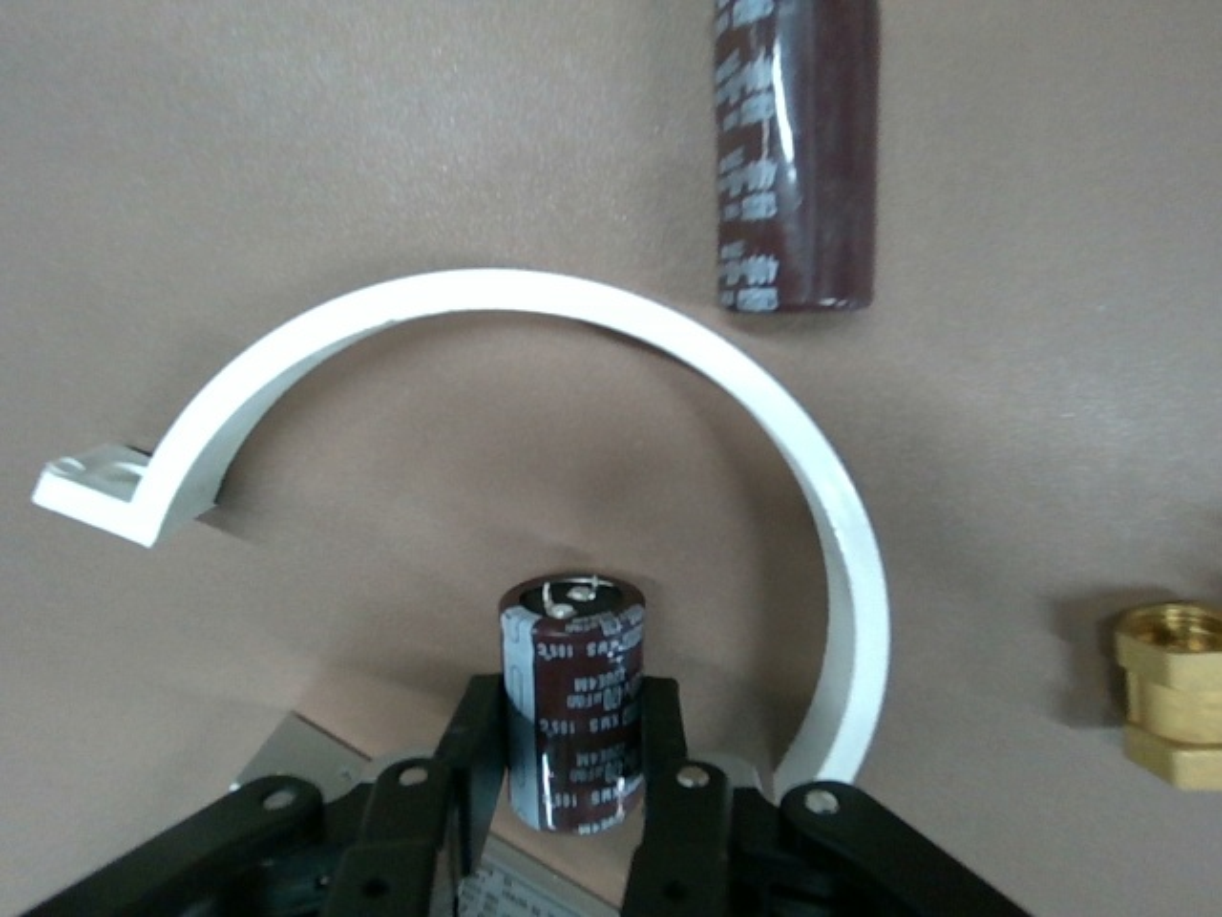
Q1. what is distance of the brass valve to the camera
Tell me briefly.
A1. About 0.162 meters.

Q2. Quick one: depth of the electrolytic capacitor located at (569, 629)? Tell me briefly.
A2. Looks like 0.143 meters.

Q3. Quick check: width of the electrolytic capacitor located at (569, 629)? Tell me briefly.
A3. Roughly 0.026 meters.

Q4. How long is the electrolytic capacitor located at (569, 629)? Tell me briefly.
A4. Best guess, 0.053 meters.

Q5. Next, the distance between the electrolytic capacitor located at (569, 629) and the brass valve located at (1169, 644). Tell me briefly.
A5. Straight line: 0.133 meters.

